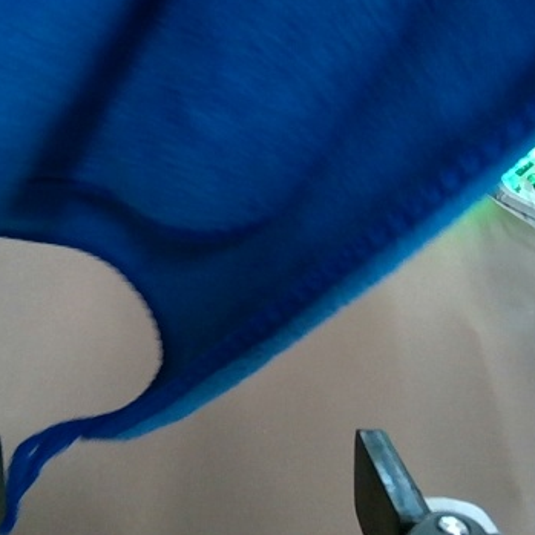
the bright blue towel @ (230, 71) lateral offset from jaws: 1.3 centimeters right
